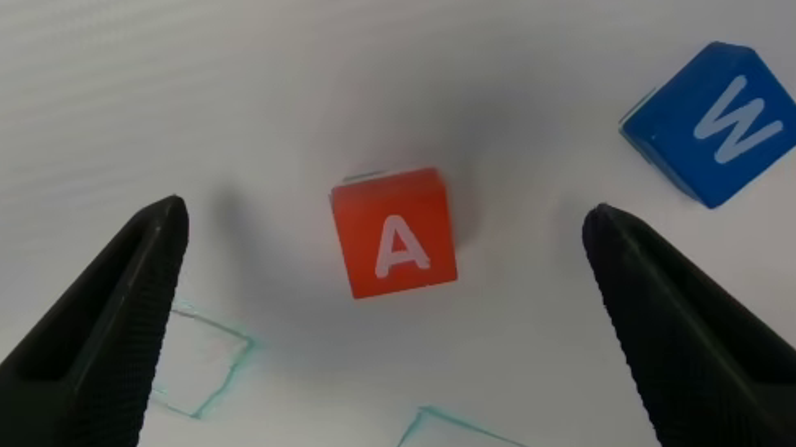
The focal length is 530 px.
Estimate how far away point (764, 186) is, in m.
0.151
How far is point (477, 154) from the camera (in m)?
0.144
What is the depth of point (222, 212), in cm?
15.0
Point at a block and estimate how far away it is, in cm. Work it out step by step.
Pixel: (718, 124)
Edge pixels: (675, 76), (758, 175)
Size in the image = sqrt((758 - 675)^2 + (175 - 76)^2) = 129 px
True size ≈ 3.2 cm
Distance = focal length * true size / size in the image = 530 * 3.2 / 129 = 13.1 cm
